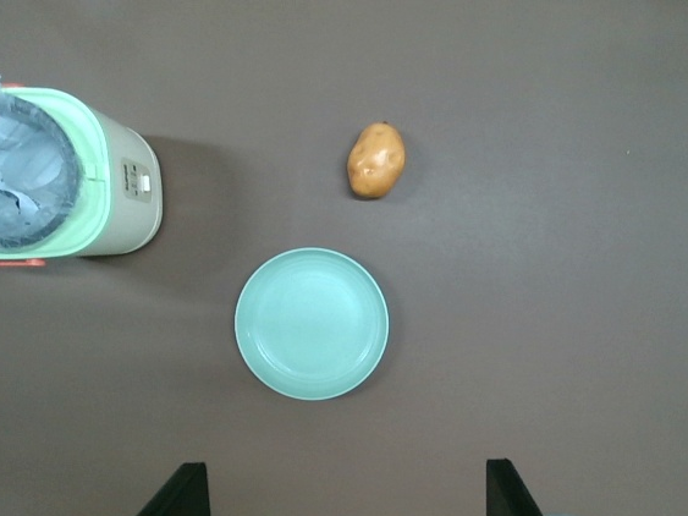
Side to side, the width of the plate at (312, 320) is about 7.8 inches.
